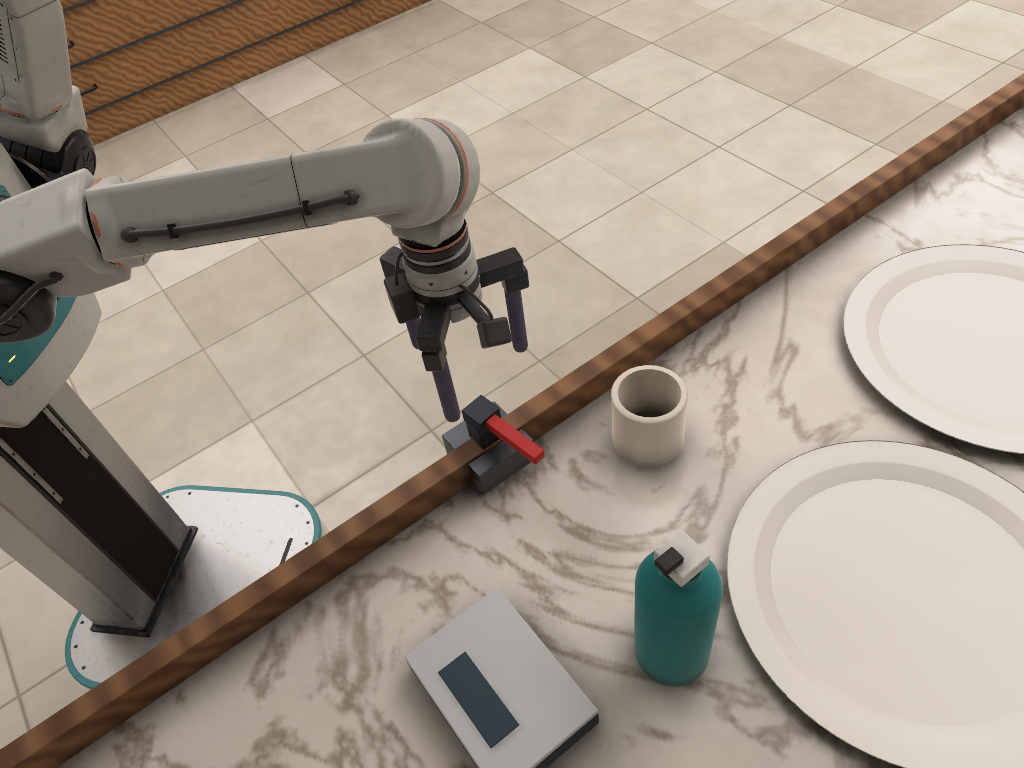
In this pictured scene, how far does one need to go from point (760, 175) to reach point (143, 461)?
2.31 meters

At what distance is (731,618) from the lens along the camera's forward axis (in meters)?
0.89

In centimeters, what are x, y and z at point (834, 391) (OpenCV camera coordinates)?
(44.9, 1.0, 108.3)

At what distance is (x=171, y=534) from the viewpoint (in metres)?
1.73

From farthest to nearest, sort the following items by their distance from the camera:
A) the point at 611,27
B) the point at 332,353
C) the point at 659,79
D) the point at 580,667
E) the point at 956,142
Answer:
the point at 611,27, the point at 659,79, the point at 332,353, the point at 956,142, the point at 580,667

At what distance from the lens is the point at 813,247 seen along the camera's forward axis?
1264mm

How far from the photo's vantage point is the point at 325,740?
854mm

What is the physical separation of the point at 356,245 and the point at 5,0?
1943 millimetres

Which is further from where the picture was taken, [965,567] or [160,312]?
[160,312]

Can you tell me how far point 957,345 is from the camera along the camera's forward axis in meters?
1.10

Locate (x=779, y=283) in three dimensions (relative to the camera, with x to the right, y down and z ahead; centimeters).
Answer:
(42.3, -15.9, 123.1)

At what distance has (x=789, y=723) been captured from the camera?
2.666 ft

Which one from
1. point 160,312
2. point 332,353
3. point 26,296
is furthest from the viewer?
point 160,312

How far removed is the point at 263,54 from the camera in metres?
3.78

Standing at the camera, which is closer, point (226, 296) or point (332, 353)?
point (332, 353)

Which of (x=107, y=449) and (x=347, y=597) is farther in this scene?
(x=107, y=449)

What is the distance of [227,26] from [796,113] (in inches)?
101.13

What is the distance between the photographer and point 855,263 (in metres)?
1.24

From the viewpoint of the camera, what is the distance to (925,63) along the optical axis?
3220 mm

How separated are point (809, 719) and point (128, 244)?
0.80 m

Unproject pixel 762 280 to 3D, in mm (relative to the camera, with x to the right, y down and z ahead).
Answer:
(393, -162, 1222)

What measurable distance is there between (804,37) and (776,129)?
2.455 feet

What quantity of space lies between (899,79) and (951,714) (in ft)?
10.04
